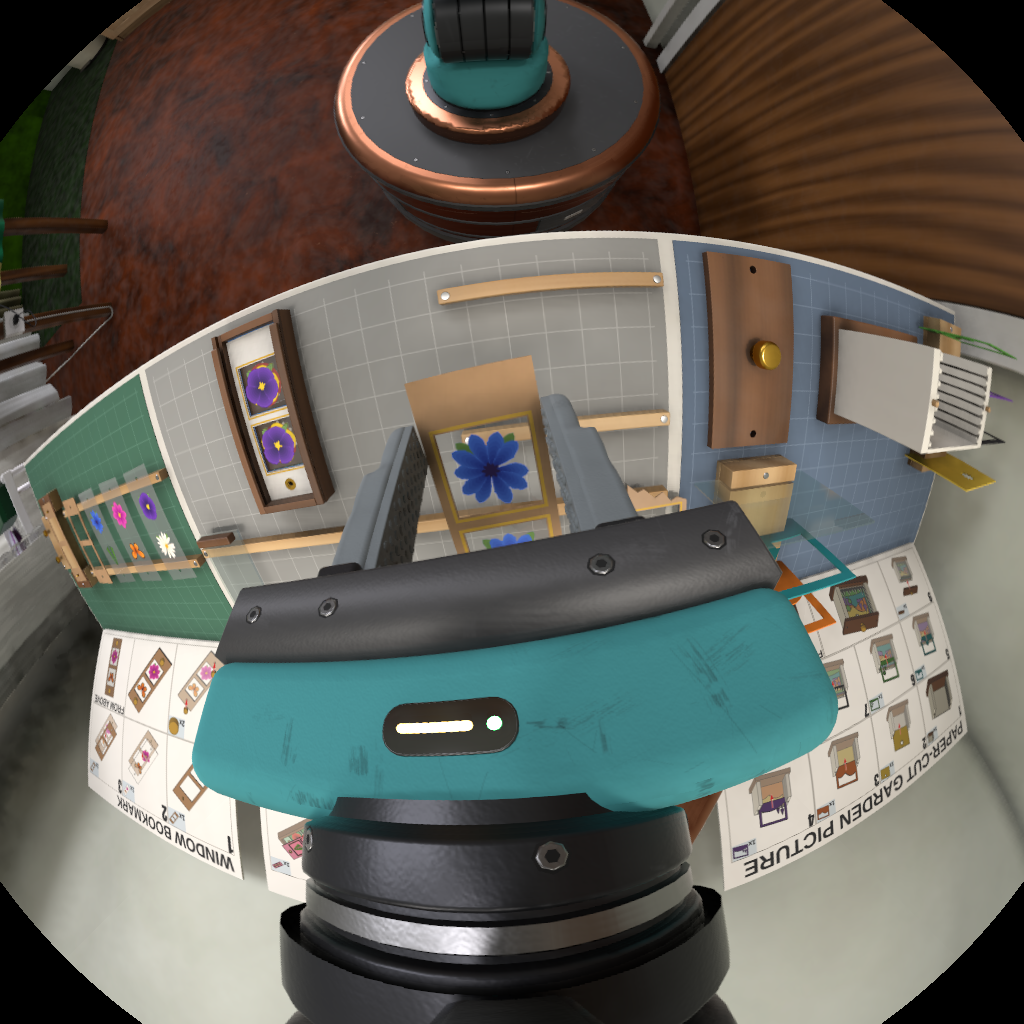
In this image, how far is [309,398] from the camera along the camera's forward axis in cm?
24.9

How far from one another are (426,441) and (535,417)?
4.5 cm

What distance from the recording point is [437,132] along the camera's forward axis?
14.85 inches

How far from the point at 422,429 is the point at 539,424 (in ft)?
0.154

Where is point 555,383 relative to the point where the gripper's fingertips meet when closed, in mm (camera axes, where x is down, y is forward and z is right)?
(-57, 104, 42)

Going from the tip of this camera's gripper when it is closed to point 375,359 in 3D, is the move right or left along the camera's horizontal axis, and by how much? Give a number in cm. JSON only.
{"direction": "left", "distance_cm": 8.3}

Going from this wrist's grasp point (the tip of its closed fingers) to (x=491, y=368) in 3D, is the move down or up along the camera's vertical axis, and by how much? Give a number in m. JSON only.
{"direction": "up", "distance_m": 0.022}

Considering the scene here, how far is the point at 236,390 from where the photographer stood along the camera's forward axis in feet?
0.758

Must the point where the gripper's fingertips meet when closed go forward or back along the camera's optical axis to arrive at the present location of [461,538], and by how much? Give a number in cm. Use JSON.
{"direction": "forward", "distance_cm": 2.5}

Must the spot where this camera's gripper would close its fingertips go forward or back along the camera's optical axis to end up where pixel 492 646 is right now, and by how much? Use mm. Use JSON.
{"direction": "back", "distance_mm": 93}

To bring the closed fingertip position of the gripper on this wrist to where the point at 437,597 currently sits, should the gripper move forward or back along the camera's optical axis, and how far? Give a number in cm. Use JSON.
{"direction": "back", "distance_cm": 8.6}

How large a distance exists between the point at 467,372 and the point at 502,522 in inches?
2.67

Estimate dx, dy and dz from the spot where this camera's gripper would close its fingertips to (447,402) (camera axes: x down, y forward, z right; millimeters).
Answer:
(-11, -6, -13)

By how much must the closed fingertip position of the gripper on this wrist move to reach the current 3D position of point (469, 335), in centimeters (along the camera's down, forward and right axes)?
(-8.6, 8.7, -1.6)

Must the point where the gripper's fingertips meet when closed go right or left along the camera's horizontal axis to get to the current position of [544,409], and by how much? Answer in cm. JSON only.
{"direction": "right", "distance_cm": 2.4}

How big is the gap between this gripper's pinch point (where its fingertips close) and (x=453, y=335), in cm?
12.5

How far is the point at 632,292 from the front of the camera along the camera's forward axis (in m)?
0.223

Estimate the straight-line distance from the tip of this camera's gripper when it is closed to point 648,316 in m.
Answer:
0.171

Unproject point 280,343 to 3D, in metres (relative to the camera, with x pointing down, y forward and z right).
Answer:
(-0.115, 0.209, -0.158)

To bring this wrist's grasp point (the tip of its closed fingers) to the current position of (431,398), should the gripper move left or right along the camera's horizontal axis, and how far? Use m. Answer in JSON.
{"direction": "left", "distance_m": 0.019}
